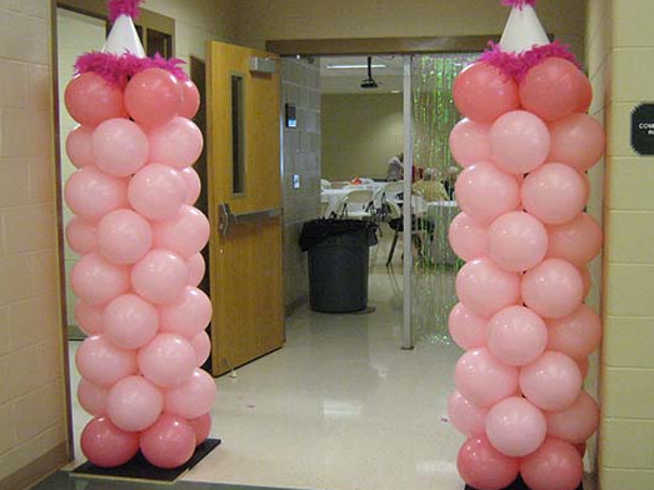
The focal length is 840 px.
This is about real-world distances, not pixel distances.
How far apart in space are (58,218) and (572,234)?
216 cm

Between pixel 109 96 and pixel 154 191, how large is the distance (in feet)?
1.42

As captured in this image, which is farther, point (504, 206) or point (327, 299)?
point (327, 299)

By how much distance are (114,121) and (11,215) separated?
0.55 m

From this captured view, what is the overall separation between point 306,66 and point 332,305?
2.10m

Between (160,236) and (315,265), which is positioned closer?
(160,236)

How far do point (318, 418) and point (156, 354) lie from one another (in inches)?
48.6

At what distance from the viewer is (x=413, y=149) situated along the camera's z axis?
5.78 meters

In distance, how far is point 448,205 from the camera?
5.80m

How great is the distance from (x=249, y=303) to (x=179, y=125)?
212 centimetres

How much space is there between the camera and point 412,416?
440cm

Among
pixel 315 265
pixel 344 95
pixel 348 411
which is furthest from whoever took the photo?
pixel 344 95

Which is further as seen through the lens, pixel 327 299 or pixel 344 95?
pixel 344 95

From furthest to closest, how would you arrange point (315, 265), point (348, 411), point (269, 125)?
point (315, 265), point (269, 125), point (348, 411)

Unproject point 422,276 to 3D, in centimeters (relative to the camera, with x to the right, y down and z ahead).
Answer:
(68, 23, 594)

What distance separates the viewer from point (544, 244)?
120 inches

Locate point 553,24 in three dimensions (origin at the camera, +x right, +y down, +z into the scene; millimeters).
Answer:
(1501, -1464, 5486)

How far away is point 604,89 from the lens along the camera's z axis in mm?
3224

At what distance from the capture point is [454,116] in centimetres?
579

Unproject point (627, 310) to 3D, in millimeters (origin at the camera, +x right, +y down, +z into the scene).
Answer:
(1095, 240, 3023)

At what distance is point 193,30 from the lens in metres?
5.18

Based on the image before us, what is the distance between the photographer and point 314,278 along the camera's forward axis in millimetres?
7093

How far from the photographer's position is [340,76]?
14.8 metres
